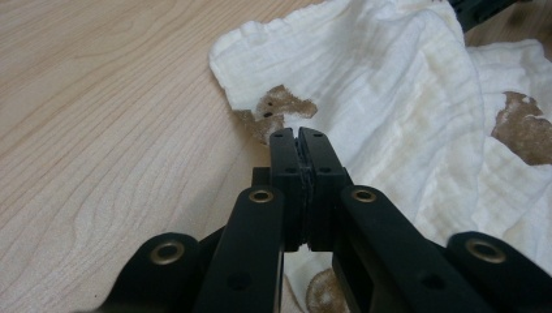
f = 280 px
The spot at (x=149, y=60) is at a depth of 16.2 centimetres.
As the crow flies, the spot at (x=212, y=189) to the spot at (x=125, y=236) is 4.2 centimetres.
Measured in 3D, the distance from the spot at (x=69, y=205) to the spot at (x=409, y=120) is 15.9 centimetres.
